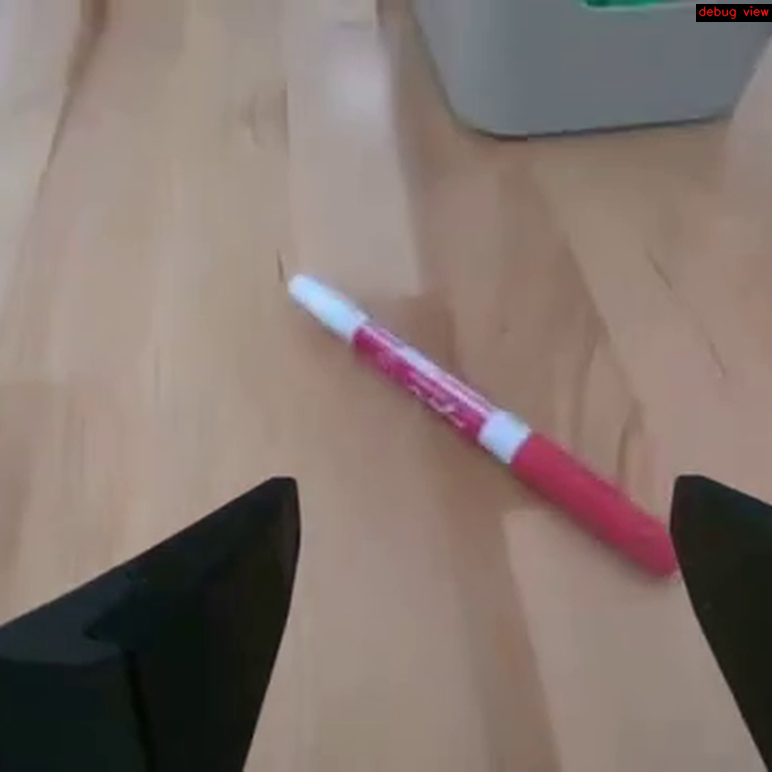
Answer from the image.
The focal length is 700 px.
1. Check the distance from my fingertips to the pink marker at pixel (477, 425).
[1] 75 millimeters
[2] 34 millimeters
1
